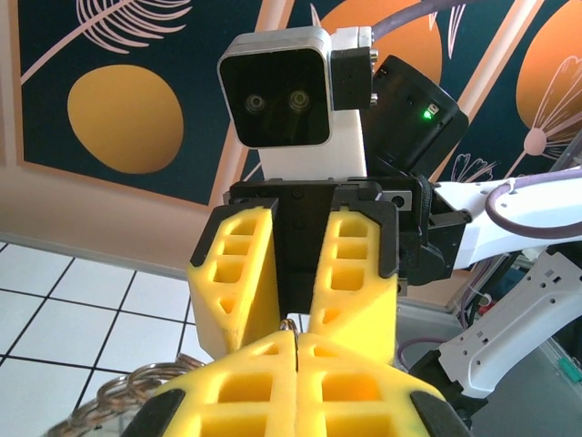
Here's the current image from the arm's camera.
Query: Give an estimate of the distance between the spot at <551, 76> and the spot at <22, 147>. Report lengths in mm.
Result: 873 millimetres
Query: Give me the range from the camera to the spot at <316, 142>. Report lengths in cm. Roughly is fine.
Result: 16 centimetres
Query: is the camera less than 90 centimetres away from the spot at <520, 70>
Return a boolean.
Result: True
